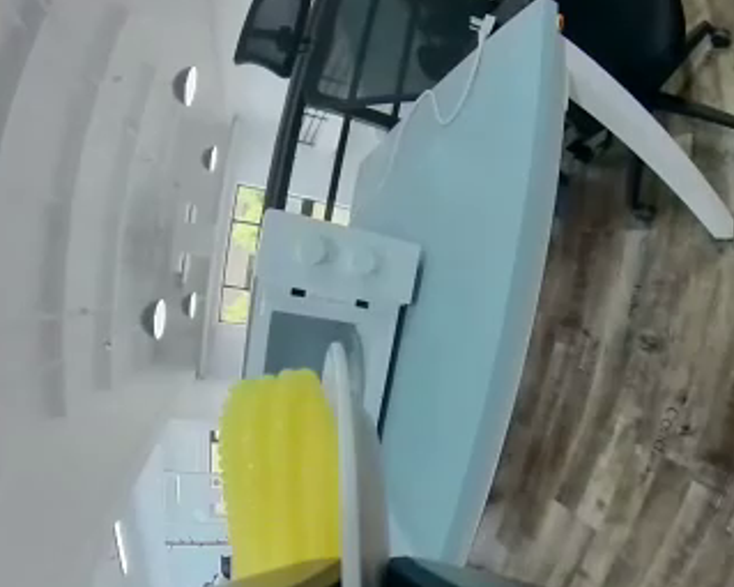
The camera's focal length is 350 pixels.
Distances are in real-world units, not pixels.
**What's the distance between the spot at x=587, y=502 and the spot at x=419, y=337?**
87.0 centimetres

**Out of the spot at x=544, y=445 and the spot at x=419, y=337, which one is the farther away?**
the spot at x=544, y=445

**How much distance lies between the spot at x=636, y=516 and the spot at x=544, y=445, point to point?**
41.6 centimetres

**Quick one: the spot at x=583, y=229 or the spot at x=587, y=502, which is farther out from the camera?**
the spot at x=583, y=229

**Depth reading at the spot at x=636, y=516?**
67.5 centimetres

